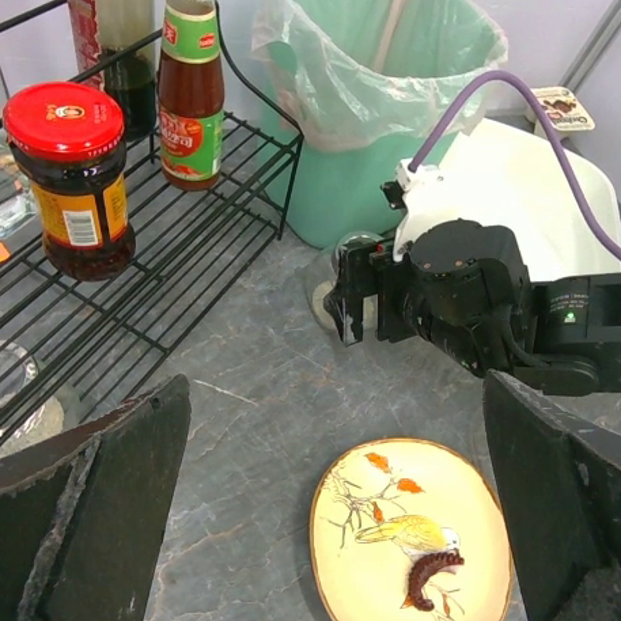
<question>Suppose a toss meant for the red-lidded jar at 64,125 hit the sauce bottle at 190,64 instead. Did it go wide to the left or right of the target, as seen by the camera?
1. right
2. left</question>
<answer>1</answer>
<question>To shove the red-lidded jar at 64,125 toward the middle of the image, which side of it do you press on, left or right?
1. left
2. right</question>
<answer>1</answer>
